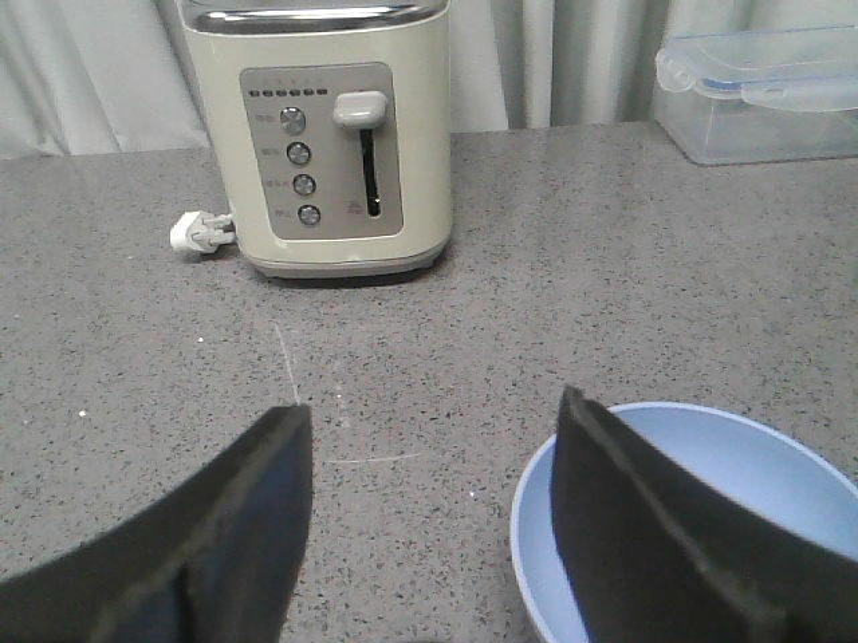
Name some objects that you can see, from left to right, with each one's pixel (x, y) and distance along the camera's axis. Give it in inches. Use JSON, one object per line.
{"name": "cream toaster", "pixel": [327, 121], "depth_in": 14.7}
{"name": "clear plastic container", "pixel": [759, 95], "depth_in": 20.8}
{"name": "light blue bowl", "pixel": [771, 474], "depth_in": 10.7}

